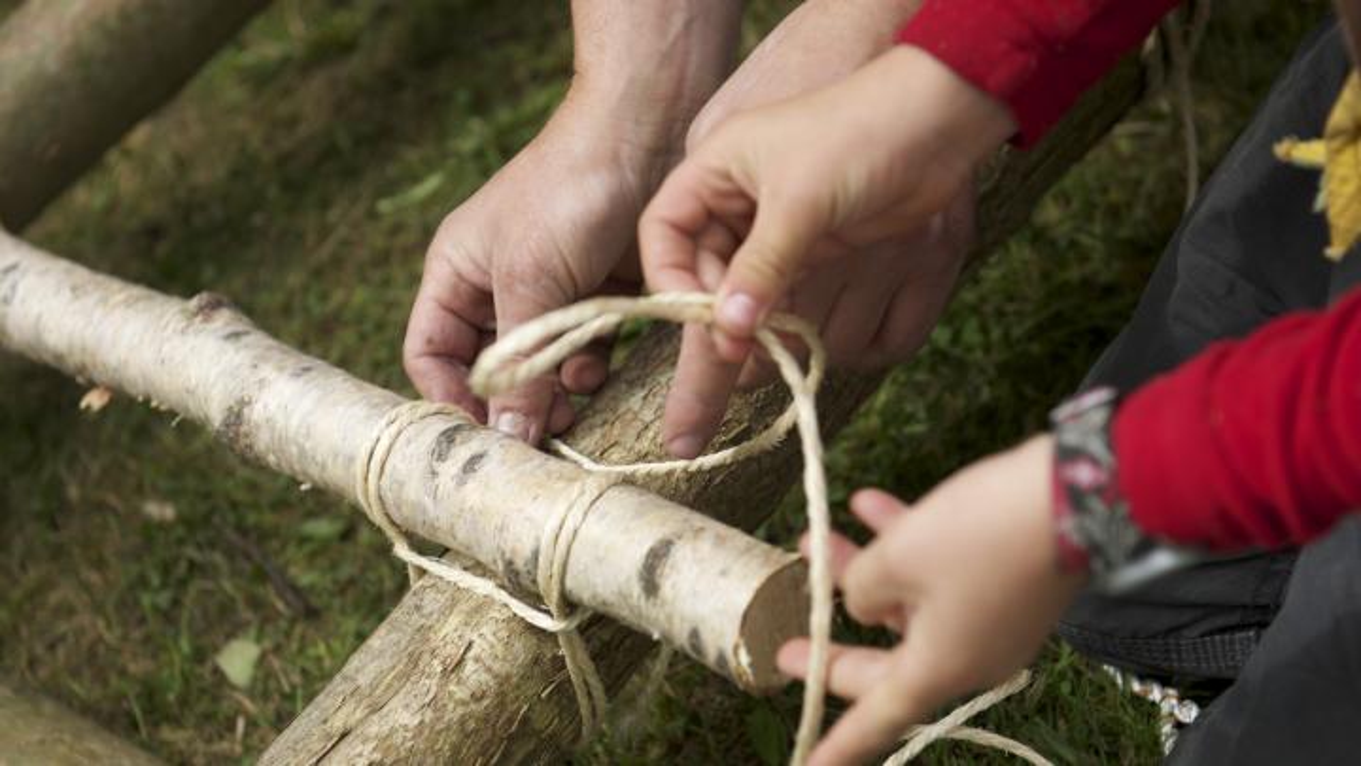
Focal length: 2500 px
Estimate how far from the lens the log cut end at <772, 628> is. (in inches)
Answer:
42.2 inches
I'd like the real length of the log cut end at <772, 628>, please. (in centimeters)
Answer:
6.0 centimeters
